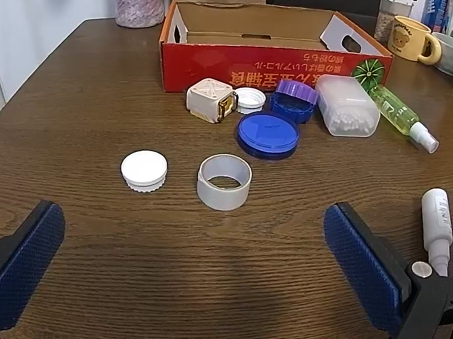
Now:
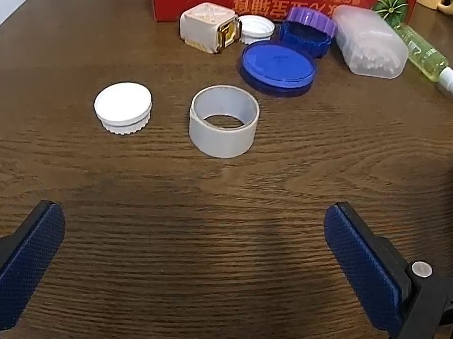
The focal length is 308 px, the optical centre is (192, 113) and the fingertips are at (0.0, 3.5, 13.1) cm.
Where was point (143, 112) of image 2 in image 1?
[161, 175]
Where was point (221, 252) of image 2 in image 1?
[224, 279]
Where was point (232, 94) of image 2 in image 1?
[231, 161]
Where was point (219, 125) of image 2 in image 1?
[221, 186]
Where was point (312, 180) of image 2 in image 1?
[294, 225]
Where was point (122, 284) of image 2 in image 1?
[152, 304]
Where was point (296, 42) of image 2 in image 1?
[283, 111]
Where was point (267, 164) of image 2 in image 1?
[259, 214]
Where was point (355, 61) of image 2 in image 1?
[333, 125]
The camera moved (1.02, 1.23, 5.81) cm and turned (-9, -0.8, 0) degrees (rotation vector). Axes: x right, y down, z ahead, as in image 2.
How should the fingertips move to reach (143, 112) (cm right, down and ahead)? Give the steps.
Same point in image 1: (161, 175)
Lens distortion: small
Corrected for the turn = (161, 175) rotated by (9, 0.8, 0) degrees = (166, 126)
Shift in x = 166 − 143 = 23 px
Pixels from centre = 166 − 192 = -26 px
Depth = (focal length × move right − pixels from centre × move ahead) ÷ shift = (308 × 1.02 − (-26) × 5.81) ÷ 23 = (314.16 − (-151.06)) ÷ 23 = 465.22 ÷ 23 = 20.2 cm
Right of the camera = (x − centre x) × depth ÷ focal length = (143 − 192) × 20.2 ÷ 308 = -3.2 cm
Down from the camera = (y − centre y) × depth ÷ focal length = (112 − 113) × 20.2 ÷ 308 = -0.1 cm
Offset = (right, down, depth) − fingertips = (-3.2, -0.1, 20.2) − (0.0, 3.5, 13.1) = (-3.2, -3.6, 7.1) cm
Between the fingers? no
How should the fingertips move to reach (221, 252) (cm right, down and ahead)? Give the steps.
Same point in image 1: (224, 279)
Lens distortion: too large to triangulate
Depth ≈ 15.0 cm
Right of the camera ≈ 1.5 cm
Down from the camera ≈ 7.3 cm
Offset = (right, down, depth) − fingertips = (1.5, 7.3, 15.0) − (0.0, 3.5, 13.1) = (1.5, 3.8, 1.9) cm
Between the fingers? no
